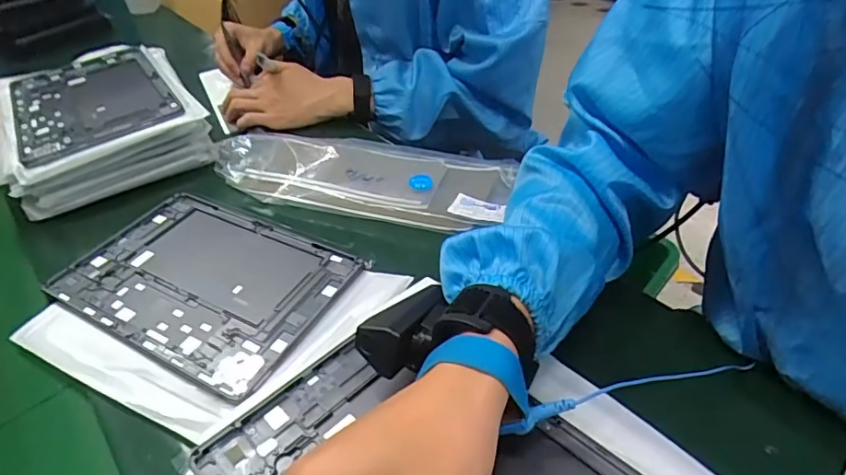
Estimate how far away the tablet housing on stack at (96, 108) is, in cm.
62.9
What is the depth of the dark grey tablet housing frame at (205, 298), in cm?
49.0
